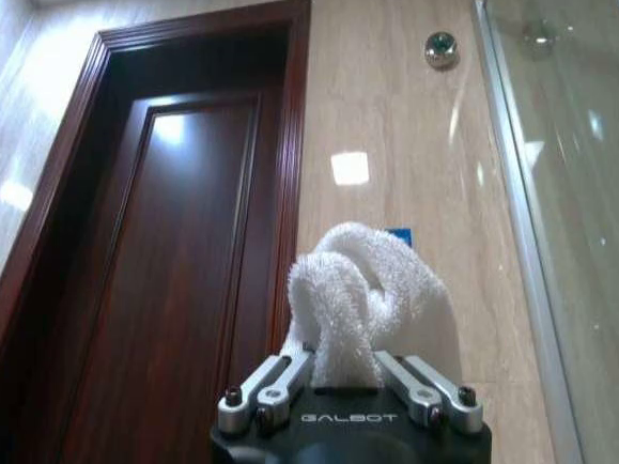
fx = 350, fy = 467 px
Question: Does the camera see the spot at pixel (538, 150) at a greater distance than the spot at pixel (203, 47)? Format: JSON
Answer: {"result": false}

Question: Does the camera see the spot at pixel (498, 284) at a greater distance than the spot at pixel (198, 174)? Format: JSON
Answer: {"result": false}

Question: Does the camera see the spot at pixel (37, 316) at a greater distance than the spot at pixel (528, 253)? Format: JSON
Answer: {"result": true}

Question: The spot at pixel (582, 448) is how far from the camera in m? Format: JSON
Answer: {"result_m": 0.573}

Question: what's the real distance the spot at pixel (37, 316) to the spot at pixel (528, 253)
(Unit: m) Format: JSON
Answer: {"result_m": 1.283}

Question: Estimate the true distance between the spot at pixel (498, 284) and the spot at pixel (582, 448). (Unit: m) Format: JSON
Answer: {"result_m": 0.265}

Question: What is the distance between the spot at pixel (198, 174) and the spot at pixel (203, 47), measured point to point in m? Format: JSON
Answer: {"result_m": 0.366}

